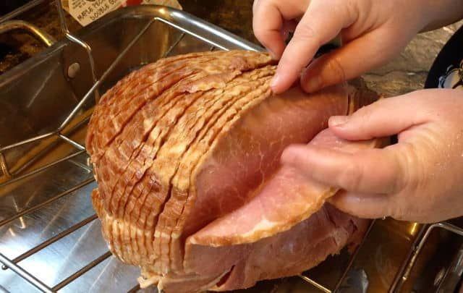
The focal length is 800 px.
The camera is separated from the ham slice at (277, 202) by 50.6 cm.
The camera is separated from pixel (450, 113) by 48.5 cm.
The camera is separated from pixel (35, 234) by 65.2 cm.
The camera is separated from pixel (385, 108) by 49.9 cm.
The camera is separated from pixel (330, 223) by 58.6 cm.
